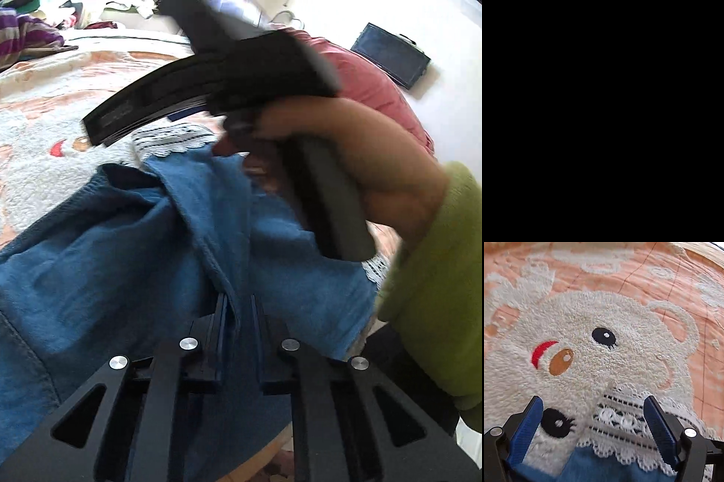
Of the point at column 542, row 360 and the point at column 673, row 351, which has the smaller depth? -> point at column 542, row 360
Of the point at column 668, row 460 and the point at column 715, row 361, which has the smaller depth? -> point at column 668, row 460
distance camera the point at column 514, row 339
(Unit: millimetres) A rough figure will do. Leave out the unit. -> 189
What's the distance from my viewpoint to the point at column 708, row 360 in millimetres? A rough figure will do. Leave out the unit. -> 209
